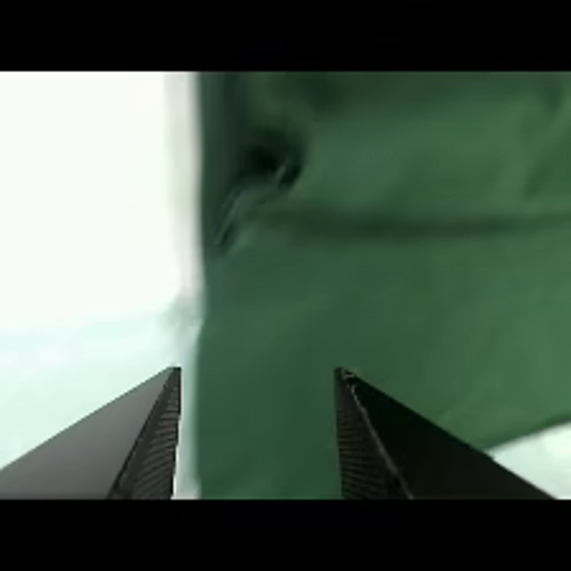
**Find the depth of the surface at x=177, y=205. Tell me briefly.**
Somewhere near 24.9 cm.

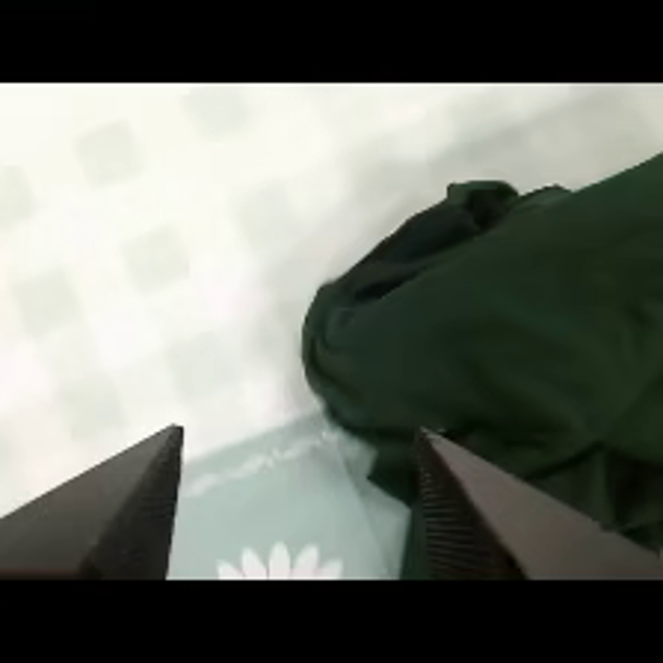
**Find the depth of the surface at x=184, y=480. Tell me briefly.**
Somewhere near 46.7 cm.

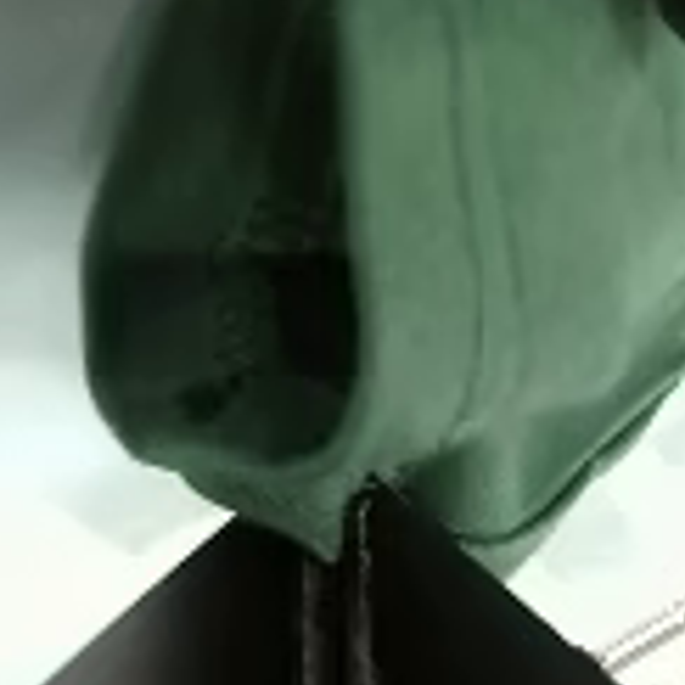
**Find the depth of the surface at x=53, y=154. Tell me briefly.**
Somewhere near 13.8 cm.

